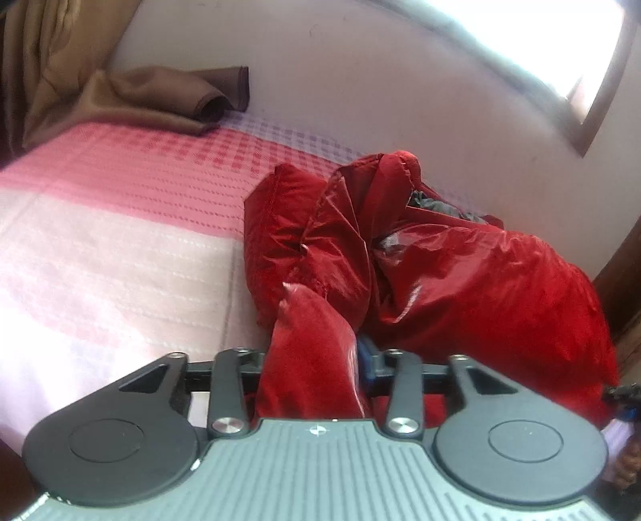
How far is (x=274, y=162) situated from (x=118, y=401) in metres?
0.415

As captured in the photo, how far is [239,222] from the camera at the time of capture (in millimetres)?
289

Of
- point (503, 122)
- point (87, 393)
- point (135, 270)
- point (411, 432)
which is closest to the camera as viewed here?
point (411, 432)

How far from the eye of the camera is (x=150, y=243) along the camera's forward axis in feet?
0.739

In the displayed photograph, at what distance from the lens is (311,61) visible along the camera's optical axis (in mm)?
482

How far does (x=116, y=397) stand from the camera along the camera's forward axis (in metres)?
0.062

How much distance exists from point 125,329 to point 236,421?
0.478ft

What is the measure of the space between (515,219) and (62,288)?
0.898m

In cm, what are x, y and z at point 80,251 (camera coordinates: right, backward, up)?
(-18.8, -18.6, 1.6)

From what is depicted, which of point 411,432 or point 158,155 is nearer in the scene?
point 411,432

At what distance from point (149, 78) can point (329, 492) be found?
608mm

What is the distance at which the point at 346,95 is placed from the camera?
52.4cm

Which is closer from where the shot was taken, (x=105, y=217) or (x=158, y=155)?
(x=105, y=217)

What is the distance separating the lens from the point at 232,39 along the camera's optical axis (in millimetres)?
447

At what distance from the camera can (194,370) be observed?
0.090 metres

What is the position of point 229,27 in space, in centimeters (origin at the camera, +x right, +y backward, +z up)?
(-16.9, -42.9, 48.2)

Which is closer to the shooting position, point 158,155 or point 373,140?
point 158,155

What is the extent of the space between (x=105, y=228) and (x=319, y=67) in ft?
1.613

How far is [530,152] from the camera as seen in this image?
549 millimetres

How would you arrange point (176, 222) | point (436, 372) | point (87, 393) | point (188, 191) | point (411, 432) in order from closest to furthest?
1. point (411, 432)
2. point (436, 372)
3. point (87, 393)
4. point (176, 222)
5. point (188, 191)

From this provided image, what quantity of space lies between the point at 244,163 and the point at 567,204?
2.801ft

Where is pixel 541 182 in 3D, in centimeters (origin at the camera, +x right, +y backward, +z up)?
(58.7, -59.2, 23.0)

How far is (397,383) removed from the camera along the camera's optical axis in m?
0.079
